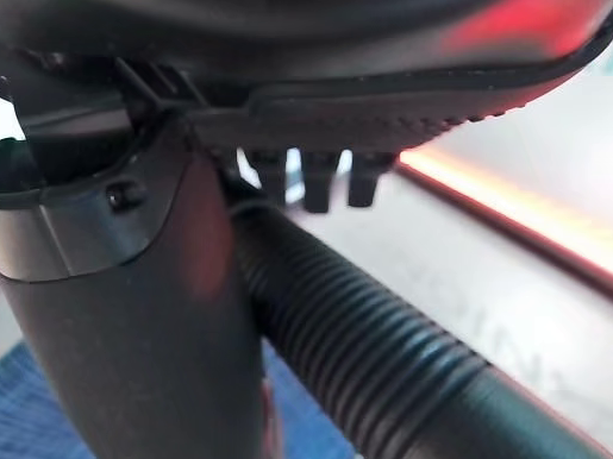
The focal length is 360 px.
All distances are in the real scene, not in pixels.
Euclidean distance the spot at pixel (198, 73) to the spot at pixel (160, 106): 0.010 metres
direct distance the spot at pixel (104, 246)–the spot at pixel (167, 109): 0.025 metres
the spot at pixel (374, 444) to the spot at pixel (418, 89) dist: 0.058 metres
